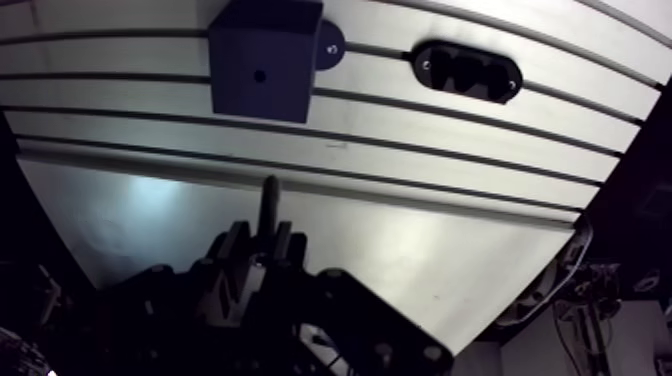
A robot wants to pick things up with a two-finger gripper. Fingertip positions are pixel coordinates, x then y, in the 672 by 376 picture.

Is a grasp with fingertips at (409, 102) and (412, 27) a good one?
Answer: No

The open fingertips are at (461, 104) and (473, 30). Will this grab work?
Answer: Yes

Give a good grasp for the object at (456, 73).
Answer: [[468, 105], [476, 32]]

